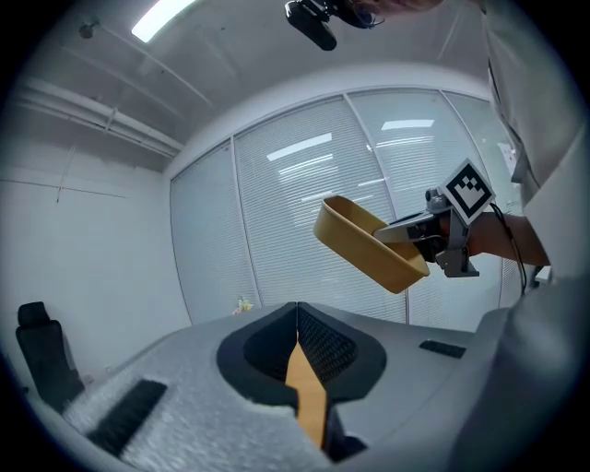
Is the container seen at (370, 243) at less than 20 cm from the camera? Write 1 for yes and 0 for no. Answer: 1
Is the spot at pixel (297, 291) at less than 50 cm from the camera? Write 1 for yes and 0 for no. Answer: 0
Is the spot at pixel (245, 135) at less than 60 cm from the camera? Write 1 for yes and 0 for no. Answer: 0
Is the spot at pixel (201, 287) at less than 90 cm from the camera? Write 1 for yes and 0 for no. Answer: 0
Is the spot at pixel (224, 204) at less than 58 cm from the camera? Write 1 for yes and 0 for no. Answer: 0
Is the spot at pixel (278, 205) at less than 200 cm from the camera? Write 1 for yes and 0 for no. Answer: 1
